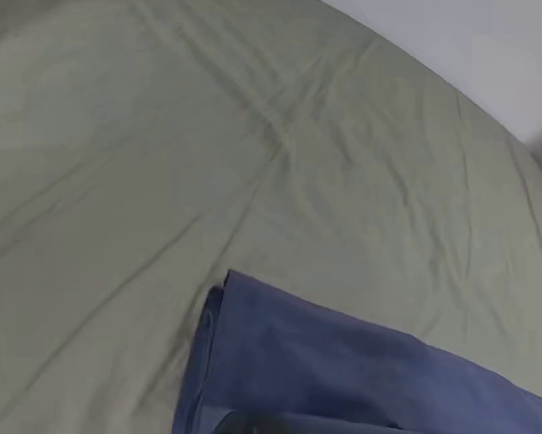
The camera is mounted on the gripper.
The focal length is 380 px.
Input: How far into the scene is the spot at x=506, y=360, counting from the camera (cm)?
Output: around 33.8 centimeters
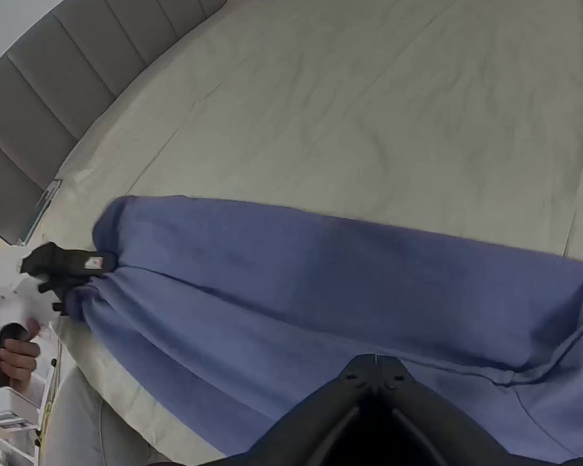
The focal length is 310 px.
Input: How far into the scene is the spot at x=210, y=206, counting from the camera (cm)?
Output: around 28.8 centimeters
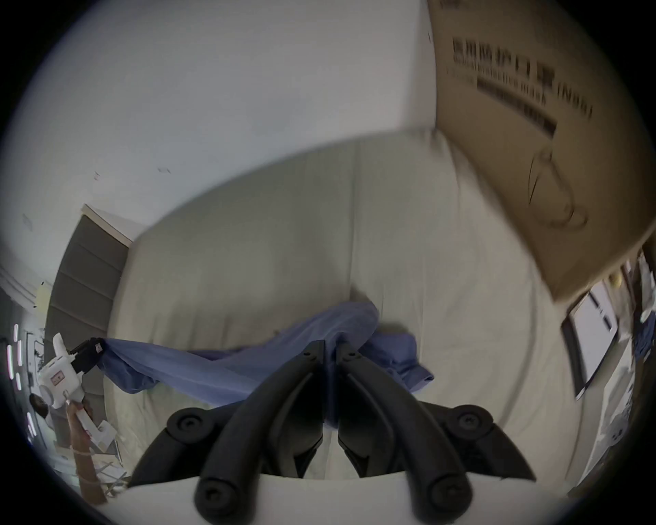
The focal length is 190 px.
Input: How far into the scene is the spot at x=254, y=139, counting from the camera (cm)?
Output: around 47.2 centimeters
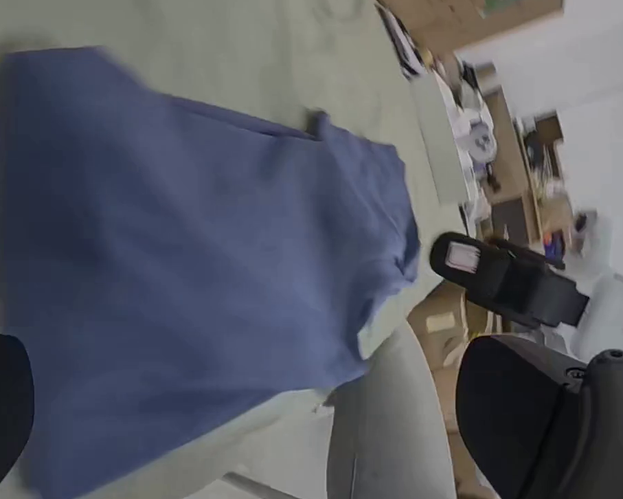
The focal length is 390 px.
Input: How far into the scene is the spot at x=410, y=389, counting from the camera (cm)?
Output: around 45.2 centimeters
